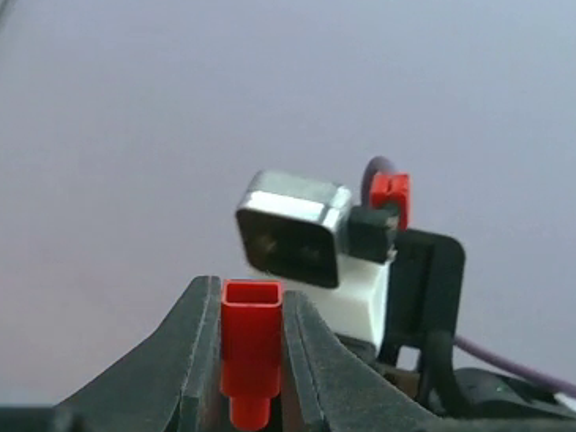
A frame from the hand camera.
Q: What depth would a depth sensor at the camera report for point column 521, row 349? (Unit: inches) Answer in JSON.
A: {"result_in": 26.6}
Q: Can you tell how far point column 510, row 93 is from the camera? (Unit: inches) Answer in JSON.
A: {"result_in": 27.0}
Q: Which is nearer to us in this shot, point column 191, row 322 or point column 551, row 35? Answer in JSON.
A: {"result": "point column 191, row 322"}
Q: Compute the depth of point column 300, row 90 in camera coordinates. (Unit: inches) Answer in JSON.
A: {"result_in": 28.5}
